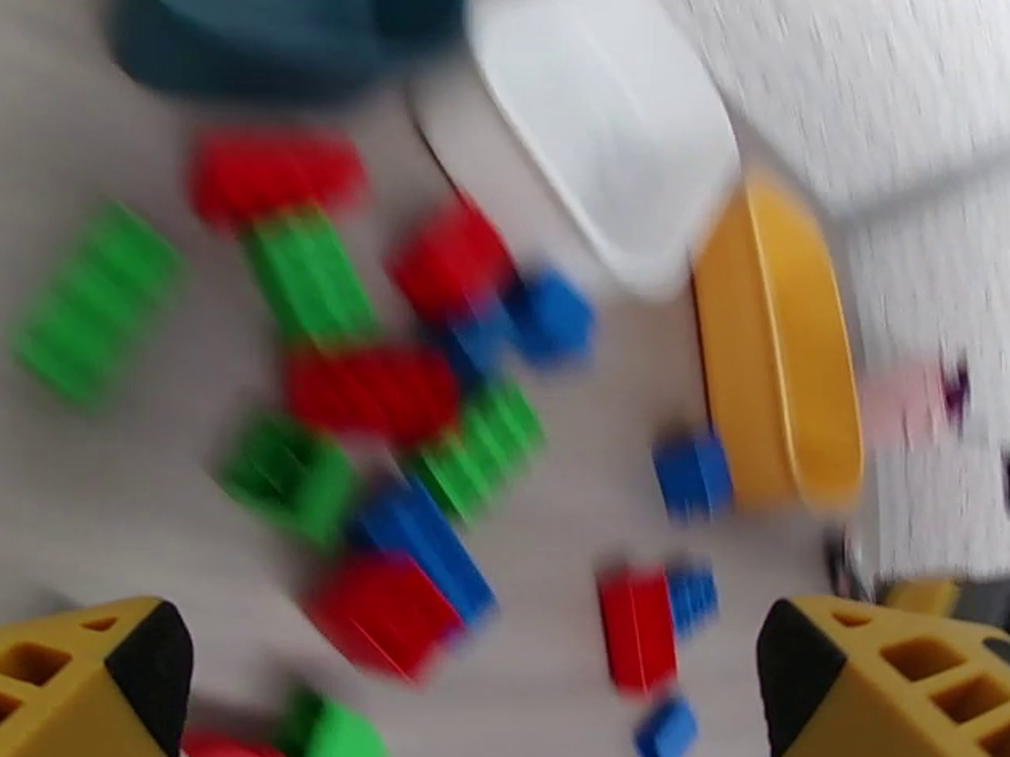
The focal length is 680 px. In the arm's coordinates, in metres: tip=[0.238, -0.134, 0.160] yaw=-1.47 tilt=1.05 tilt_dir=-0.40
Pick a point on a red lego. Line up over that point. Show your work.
Red lego: pixel (634, 604)
Spot straight below the gripper: (167, 606)
Error right in the picture ≈ 0.222 m
Error up in the picture ≈ 0.002 m
Picture right, in the arm's axes = (cos(yaw), sin(yaw)) = (cos(-1.47), sin(-1.47)) = (0.101, -0.995)
Picture up, in the arm's axes = (-sin(yaw), cos(yaw)) = (0.995, 0.101)
Move = error right * picture right + error up * picture up = 0.222 * (0.101, -0.995) + 0.002 * (0.995, 0.101) = (0.024, -0.221) m
New position = tip + move = (0.238, -0.134) + (0.024, -0.221) = (0.262, -0.355) m
Length of the move = sqrt(0.024^2 + (-0.221)^2) = 0.222 m
Lined up to begin with (within 0.02 m)? 0.222 >= 0.02, so no
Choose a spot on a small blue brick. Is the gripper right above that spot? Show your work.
Small blue brick: pixel (554, 320)
Spot straight below the gripper: (167, 606)
Error right in the picture ≈ 0.154 m
Error up in the picture ≈ 0.134 m
Picture right, in the arm's axes = (cos(yaw), sin(yaw)) = (cos(-1.47), sin(-1.47)) = (0.101, -0.995)
Picture up, in the arm's axes = (-sin(yaw), cos(yaw)) = (0.995, 0.101)
Move = error right * picture right + error up * picture up = 0.154 * (0.101, -0.995) + 0.134 * (0.995, 0.101) = (0.149, -0.140) m
New position = tip + move = (0.238, -0.134) + (0.149, -0.140) = (0.387, -0.274) m
Length of the move = sqrt(0.149^2 + (-0.140)^2) = 0.204 m
Lined up (within 0.02 m)? 0.204 >= 0.02, so no
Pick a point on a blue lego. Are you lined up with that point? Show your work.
Blue lego: pixel (665, 738)
Spot straight below the gripper: (167, 606)
Error right in the picture ≈ 0.262 m
Error up in the picture ≈ -0.082 m
Picture right, in the arm's axes = (cos(yaw), sin(yaw)) = (cos(-1.47), sin(-1.47)) = (0.101, -0.995)
Picture up, in the arm's axes = (-sin(yaw), cos(yaw)) = (0.995, 0.101)
Move = error right * picture right + error up * picture up = 0.262 * (0.101, -0.995) + (-0.082) * (0.995, 0.101) = (-0.055, -0.269) m
New position = tip + move = (0.238, -0.134) + (-0.055, -0.269) = (0.183, -0.403) m
Length of the move = sqrt((-0.055)^2 + (-0.269)^2) = 0.275 m
Lined up (within 0.02 m)? 0.275 >= 0.02, so no
